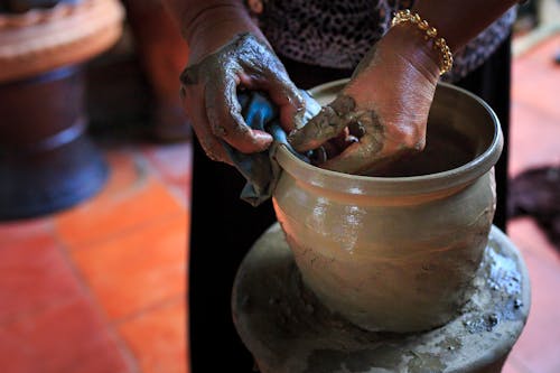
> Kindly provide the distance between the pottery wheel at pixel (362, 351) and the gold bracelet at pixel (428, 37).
about 0.298 m
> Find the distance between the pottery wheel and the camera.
about 0.982 m
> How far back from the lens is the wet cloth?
about 1.005 m
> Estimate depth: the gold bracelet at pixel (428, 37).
about 0.956 m
